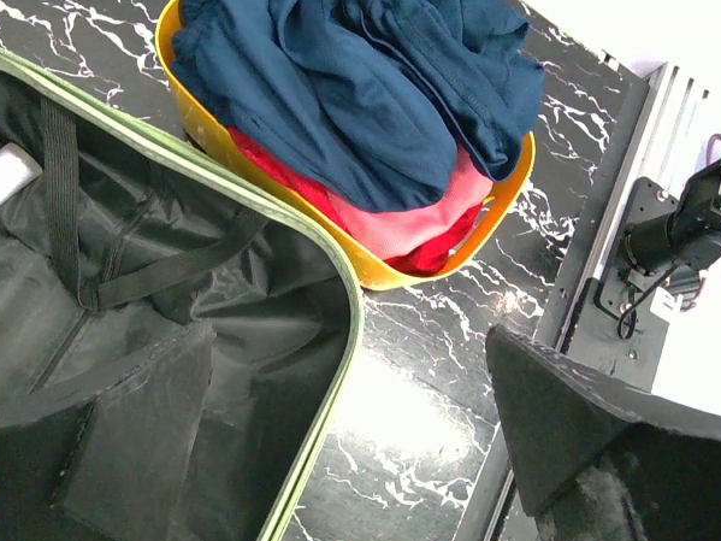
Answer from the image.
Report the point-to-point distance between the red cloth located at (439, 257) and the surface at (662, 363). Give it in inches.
They're about 14.3 inches apart.
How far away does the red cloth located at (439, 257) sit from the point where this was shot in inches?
I'd estimate 15.5 inches.
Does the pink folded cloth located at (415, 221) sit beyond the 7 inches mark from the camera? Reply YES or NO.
YES.
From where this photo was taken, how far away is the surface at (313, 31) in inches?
Close to 11.8 inches.
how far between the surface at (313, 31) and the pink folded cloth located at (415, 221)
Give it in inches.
Around 6.1 inches, point to point.
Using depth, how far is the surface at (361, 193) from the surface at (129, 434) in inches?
My estimate is 10.9 inches.
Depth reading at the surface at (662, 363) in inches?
About 22.1 inches.
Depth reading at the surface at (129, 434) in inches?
The surface at (129, 434) sits about 3.6 inches away.
